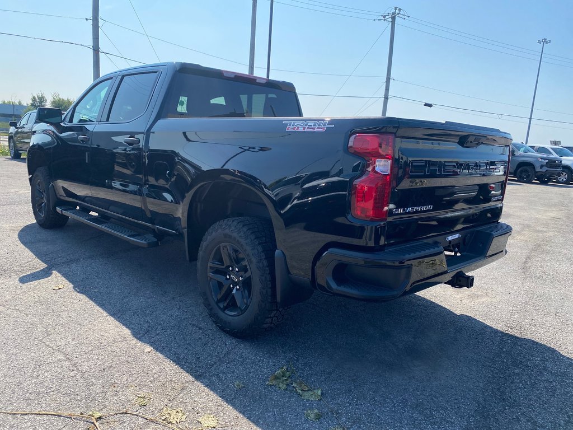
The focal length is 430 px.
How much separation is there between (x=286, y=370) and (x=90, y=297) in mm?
1987

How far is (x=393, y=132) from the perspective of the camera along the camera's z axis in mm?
2295

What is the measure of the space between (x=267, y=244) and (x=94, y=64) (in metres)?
18.1

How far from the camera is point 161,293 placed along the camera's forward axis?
3885 mm

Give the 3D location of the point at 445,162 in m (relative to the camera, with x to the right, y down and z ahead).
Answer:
(0.99, -0.33, 2.67)

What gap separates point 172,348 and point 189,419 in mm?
771

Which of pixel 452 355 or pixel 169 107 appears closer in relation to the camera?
pixel 452 355

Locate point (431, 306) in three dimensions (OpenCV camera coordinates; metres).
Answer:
(1.33, 0.84, 3.91)

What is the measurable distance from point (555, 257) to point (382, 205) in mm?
4710

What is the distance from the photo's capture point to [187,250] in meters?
3.51

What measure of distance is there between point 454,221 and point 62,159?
446 centimetres

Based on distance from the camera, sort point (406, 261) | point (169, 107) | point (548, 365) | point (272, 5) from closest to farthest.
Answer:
point (406, 261) → point (548, 365) → point (169, 107) → point (272, 5)

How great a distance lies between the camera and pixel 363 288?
2.38 metres

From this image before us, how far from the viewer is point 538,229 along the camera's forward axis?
7.70 m

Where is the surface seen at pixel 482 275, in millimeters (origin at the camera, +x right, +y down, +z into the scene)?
(2246, 691, 4906)

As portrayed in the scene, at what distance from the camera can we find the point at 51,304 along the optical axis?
352 centimetres

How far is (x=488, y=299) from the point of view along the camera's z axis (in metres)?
4.14

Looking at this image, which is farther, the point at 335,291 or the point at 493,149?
the point at 493,149

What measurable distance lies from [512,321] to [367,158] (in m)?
2.35

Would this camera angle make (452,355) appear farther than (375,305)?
No

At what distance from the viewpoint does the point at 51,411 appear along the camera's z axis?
2225 millimetres

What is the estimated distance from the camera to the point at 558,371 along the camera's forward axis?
9.37 ft

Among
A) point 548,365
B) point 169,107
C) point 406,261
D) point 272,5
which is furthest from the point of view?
point 272,5
